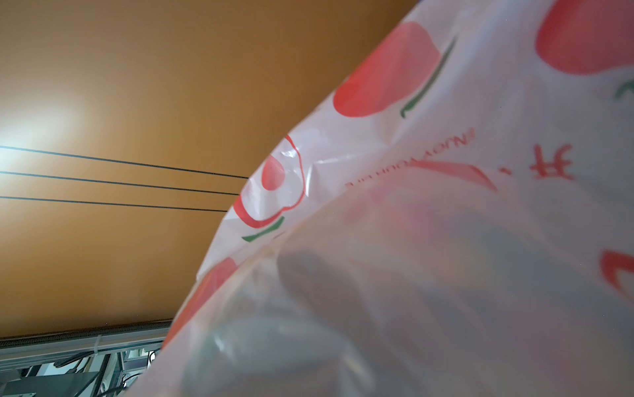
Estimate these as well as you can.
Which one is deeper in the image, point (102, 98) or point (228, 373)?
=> Point (102, 98).
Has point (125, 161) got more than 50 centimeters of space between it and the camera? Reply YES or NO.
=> NO.
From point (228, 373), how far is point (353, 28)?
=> 40.5 centimeters.
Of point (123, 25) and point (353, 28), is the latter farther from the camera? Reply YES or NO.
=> YES.
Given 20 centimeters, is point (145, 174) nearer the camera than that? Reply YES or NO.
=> NO.
